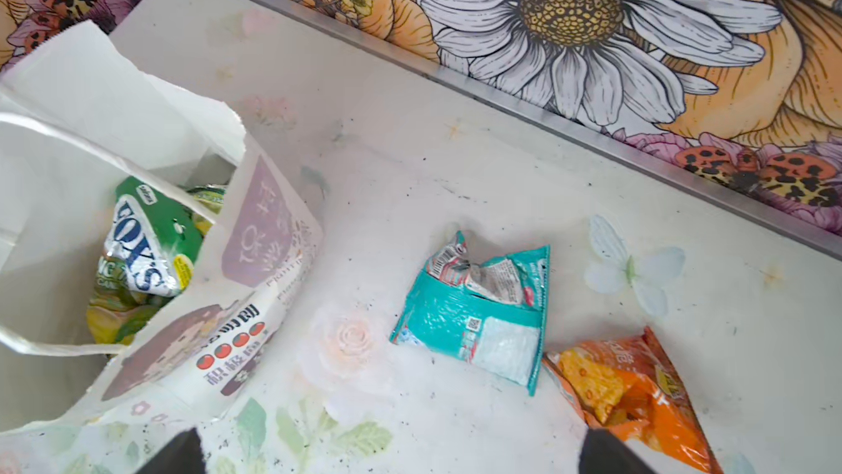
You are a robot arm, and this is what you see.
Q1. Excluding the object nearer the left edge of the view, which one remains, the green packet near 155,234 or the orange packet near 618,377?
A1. The orange packet.

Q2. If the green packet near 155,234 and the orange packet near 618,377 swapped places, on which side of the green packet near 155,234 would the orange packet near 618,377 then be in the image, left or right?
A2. Left.

